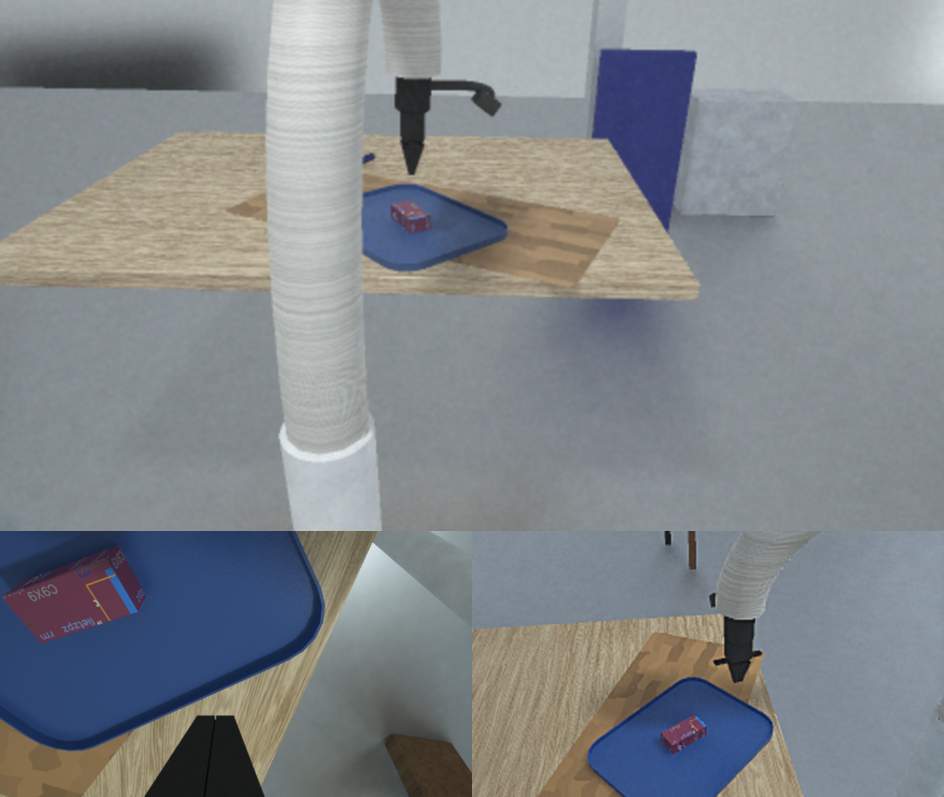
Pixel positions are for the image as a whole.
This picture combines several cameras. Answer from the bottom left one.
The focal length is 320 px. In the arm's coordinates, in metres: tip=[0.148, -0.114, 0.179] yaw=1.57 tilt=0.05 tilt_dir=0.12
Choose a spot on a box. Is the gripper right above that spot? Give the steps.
Box: pixel (77, 595)
Spot straight below the gripper: (224, 596)
Error right in the image ≈ -0.095 m
Error up in the image ≈ 0.014 m
Image right, in the arm's axes = (cos(yaw), sin(yaw)) = (cos(1.57), sin(1.57)) = (0.001, 1.000)
Image up, in the arm's axes = (-sin(yaw), cos(yaw)) = (-1.000, 0.001)
Move = error right × image right + error up × image up = -0.095 × (0.001, 1.000) + 0.014 × (-1.000, 0.001) = (-0.014, -0.095) m
Target = tip + move = (0.148, -0.114) + (-0.014, -0.095) = (0.134, -0.209) m
Length of the move = √((-0.014)² + (-0.095)²) = 0.096 m
Lined up (within 0.02 m)? 0.096 ≥ 0.02, so no
